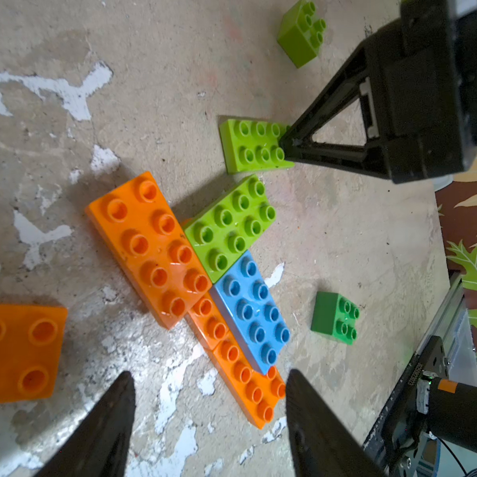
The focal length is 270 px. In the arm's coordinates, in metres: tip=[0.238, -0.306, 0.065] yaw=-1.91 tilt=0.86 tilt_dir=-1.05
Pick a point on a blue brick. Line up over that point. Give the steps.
Blue brick: pixel (244, 302)
Spot straight below the gripper: (149, 351)
Gap right in the image ≈ 0.047 m
Gap up in the image ≈ 0.022 m
Image right, in the arm's axes = (cos(yaw), sin(yaw)) = (cos(-1.91), sin(-1.91)) = (-0.333, -0.943)
Image up, in the arm's axes = (-sin(yaw), cos(yaw)) = (0.943, -0.333)
Move = gap right × image right + gap up × image up = 0.047 × (-0.333, -0.943) + 0.022 × (0.943, -0.333) = (0.005, -0.052) m
Target = tip + move = (0.238, -0.306) + (0.005, -0.052) = (0.243, -0.358) m
Distance to move = √(0.005² + (-0.052)²) = 0.052 m
Already lined up (within 0.02 m)? 0.052 ≥ 0.02, so no
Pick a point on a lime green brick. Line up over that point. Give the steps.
Lime green brick: pixel (223, 231)
Spot straight below the gripper: (149, 351)
Gap right in the image ≈ 0.033 m
Gap up in the image ≈ 0.059 m
Image right, in the arm's axes = (cos(yaw), sin(yaw)) = (cos(-1.91), sin(-1.91)) = (-0.333, -0.943)
Image up, in the arm's axes = (-sin(yaw), cos(yaw)) = (0.943, -0.333)
Move = gap right × image right + gap up × image up = 0.033 × (-0.333, -0.943) + 0.059 × (0.943, -0.333) = (0.045, -0.051) m
Target = tip + move = (0.238, -0.306) + (0.045, -0.051) = (0.283, -0.357) m
Distance to move = √(0.045² + (-0.051)²) = 0.068 m
Already lined up (within 0.02 m)? 0.068 ≥ 0.02, so no
